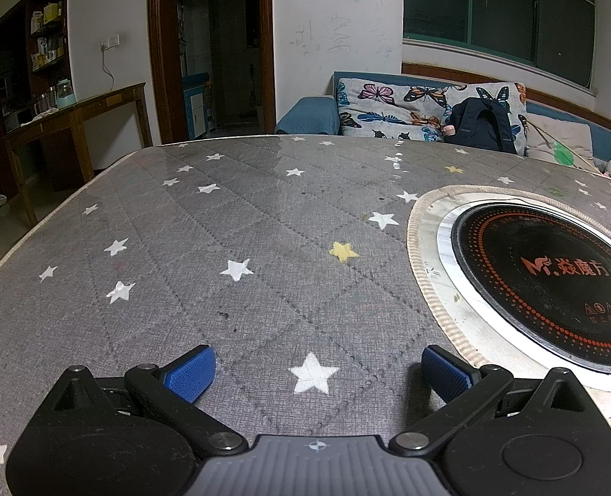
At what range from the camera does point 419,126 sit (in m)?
1.387

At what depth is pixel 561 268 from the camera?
19.3 cm

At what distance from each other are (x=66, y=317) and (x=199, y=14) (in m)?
3.829

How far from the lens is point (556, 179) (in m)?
0.350

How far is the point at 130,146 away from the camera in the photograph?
6.125ft

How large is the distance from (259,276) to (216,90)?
357.4 centimetres

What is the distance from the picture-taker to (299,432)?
0.363 feet

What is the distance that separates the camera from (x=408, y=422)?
11.1cm

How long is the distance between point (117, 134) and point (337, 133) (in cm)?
151.7

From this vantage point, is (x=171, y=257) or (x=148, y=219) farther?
(x=148, y=219)

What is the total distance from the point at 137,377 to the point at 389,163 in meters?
0.346

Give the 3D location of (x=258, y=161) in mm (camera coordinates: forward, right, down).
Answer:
(383, -58, -107)

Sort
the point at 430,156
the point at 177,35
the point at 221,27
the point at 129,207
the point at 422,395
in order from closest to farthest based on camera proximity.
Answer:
1. the point at 422,395
2. the point at 129,207
3. the point at 430,156
4. the point at 177,35
5. the point at 221,27

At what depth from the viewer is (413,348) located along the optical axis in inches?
5.68

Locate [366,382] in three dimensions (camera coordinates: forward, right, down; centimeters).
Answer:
(13.0, 2.6, 5.8)

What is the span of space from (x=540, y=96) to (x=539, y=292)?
1.959m

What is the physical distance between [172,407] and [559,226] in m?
0.343

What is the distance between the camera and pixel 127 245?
0.774 feet

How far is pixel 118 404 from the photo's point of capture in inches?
3.25

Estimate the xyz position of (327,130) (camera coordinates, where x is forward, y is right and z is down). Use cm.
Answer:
(110.4, 7.4, -42.3)

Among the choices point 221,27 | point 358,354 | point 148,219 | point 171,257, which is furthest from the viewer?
point 221,27

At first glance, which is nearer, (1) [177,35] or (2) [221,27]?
(1) [177,35]

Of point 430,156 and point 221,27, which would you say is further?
point 221,27
